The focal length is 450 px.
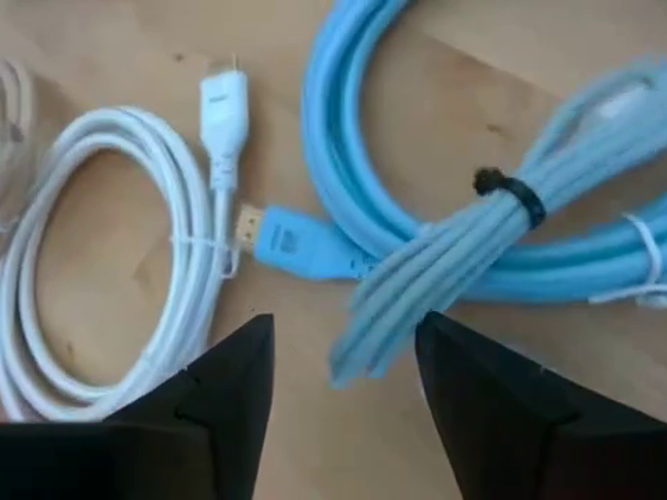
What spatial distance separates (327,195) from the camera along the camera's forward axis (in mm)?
145

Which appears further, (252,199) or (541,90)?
(252,199)

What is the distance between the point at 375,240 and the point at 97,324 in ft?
0.444

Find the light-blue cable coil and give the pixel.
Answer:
(521, 181)

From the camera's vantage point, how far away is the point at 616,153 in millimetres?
114

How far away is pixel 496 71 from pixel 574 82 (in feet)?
0.075

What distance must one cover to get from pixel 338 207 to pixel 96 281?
126 millimetres

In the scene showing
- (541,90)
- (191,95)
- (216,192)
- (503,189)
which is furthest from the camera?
(191,95)

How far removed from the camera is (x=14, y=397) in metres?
0.186

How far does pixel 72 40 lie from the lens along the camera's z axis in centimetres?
23.4

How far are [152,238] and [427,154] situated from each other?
0.119 m

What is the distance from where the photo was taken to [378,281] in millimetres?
116

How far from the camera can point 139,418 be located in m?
0.056

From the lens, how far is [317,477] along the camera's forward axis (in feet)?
0.483

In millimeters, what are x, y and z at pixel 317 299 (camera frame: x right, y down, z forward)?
(-6, 17, 158)

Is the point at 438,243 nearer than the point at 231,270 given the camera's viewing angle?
Yes

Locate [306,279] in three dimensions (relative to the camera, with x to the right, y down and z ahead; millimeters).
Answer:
(-10, 11, 161)

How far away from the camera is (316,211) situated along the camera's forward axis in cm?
16.4
